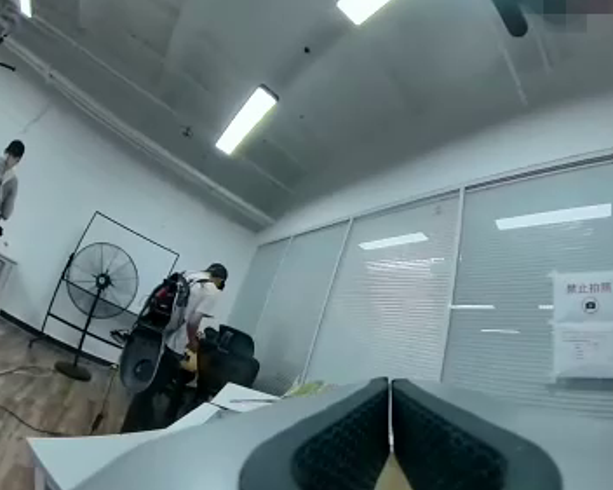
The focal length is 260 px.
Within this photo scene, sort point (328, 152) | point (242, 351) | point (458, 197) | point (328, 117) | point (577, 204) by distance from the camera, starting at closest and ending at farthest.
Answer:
point (577, 204), point (458, 197), point (242, 351), point (328, 117), point (328, 152)

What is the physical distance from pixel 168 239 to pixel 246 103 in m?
2.369

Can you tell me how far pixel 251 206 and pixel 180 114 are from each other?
161.5cm

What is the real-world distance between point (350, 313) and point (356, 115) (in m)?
2.301

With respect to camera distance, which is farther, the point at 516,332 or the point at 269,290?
the point at 269,290

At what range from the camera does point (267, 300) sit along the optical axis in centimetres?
333.6

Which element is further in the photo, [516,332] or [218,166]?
[218,166]

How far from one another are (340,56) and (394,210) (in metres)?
1.726

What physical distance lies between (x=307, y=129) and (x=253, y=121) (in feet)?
3.657

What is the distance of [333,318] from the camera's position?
2.160 m

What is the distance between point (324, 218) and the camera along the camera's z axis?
2.988 metres

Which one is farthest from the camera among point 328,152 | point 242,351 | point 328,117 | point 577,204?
point 328,152

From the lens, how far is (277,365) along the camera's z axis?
2.572 metres

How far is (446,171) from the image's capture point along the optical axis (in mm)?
1786

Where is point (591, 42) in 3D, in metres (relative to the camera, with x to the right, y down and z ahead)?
(2.073, -1.689, 0.951)

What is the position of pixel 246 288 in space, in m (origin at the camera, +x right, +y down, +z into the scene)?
(-0.930, 0.660, 4.145)

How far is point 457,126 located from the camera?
1.912 m

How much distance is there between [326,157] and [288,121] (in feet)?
2.473

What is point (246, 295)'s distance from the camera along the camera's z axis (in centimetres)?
401.2

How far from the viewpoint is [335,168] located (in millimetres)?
3414

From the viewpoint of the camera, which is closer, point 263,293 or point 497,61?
point 497,61

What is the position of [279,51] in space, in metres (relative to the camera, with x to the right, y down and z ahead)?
(-0.416, -2.135, 2.645)

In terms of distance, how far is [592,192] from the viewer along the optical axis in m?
0.823
